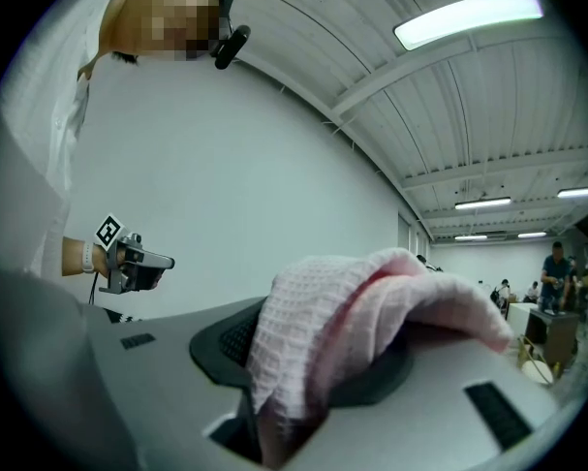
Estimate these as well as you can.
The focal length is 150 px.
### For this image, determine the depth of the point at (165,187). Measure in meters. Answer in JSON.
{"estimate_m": 0.68}

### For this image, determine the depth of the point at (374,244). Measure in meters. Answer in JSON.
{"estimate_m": 1.89}

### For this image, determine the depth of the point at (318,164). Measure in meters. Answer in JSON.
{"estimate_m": 1.36}

